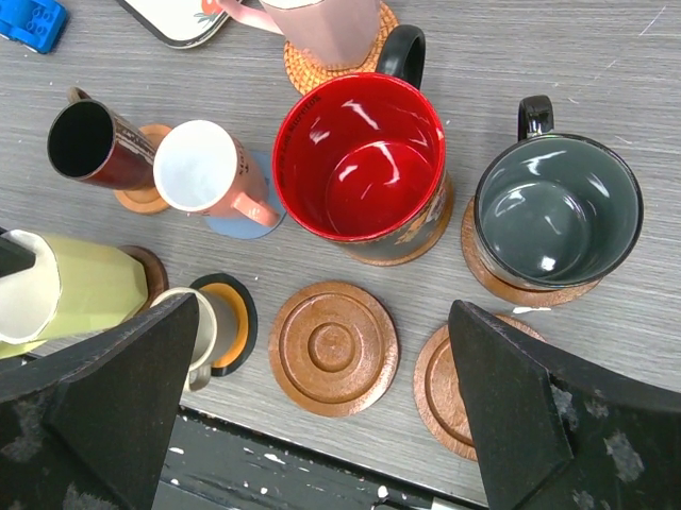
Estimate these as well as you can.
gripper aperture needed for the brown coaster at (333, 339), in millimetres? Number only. 108
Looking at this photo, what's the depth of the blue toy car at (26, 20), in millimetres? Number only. 494
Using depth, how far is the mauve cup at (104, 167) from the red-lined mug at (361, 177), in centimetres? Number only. 20.2
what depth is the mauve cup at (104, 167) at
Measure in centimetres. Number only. 35.9
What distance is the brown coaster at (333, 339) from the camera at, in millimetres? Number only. 378
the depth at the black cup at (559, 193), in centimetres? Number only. 33.3
